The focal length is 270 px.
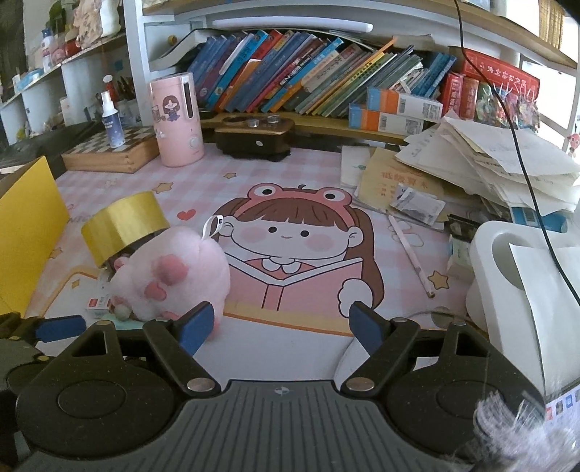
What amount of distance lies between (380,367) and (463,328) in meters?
0.040

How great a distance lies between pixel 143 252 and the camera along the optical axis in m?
0.189

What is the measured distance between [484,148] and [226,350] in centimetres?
37.5

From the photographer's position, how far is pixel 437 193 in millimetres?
348

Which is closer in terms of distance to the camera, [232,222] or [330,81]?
[232,222]

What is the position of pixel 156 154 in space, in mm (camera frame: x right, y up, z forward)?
(-251, 175, 486)

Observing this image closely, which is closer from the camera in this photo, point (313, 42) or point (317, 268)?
point (317, 268)

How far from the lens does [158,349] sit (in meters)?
0.069

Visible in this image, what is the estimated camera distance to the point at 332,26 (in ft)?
1.236

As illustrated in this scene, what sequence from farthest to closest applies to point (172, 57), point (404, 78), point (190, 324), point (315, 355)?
point (172, 57), point (404, 78), point (315, 355), point (190, 324)

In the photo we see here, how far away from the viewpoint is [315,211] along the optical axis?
0.333 m

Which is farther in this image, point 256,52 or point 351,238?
point 256,52

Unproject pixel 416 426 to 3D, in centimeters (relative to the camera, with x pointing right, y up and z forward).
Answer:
(2.7, -3.7, 4.0)

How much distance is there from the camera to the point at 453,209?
1.057ft

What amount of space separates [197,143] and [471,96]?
22.36 inches

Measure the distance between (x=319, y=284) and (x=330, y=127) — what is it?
1.121 feet

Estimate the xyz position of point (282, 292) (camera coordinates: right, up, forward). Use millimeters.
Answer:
(2, -46, 242)

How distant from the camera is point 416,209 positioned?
31.8cm

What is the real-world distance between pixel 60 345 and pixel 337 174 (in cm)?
42.5

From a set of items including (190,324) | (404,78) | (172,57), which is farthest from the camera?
(172,57)

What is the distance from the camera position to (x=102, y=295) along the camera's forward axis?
0.714 feet

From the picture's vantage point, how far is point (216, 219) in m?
0.323

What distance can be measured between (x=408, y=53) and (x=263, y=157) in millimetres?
355
